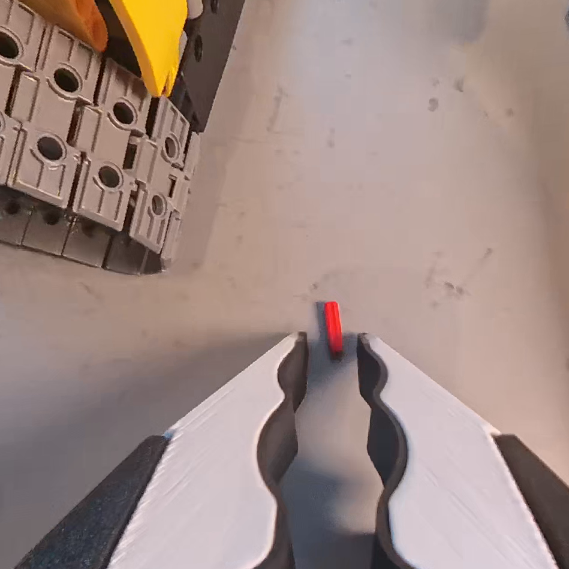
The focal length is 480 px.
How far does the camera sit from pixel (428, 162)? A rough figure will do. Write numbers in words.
seven inches
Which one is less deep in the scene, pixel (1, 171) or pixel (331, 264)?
pixel (1, 171)
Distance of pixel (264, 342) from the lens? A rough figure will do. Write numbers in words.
six inches
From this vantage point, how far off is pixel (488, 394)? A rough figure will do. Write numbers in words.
six inches
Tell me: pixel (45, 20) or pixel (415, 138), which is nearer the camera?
pixel (45, 20)
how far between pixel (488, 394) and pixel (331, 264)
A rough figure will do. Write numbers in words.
three inches
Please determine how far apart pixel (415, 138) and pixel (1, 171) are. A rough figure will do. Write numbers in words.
five inches
